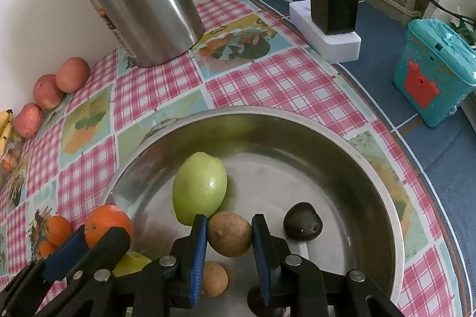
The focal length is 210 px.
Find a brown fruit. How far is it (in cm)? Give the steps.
Location: (228, 232)
Edges: (229, 211), (229, 257)
Span in pixels = 257 - 211 = 46 px
True span ≈ 2.6 cm
Distance = focal length × true span / span in pixels = 210 × 2.6 / 46 = 11.9 cm
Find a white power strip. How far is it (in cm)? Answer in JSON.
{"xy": [341, 47], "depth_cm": 17.9}
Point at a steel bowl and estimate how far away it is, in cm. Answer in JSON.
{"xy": [281, 159], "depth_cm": 16.4}
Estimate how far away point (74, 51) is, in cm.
31.5
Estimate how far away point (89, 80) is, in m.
0.33
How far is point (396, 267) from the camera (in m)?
0.09
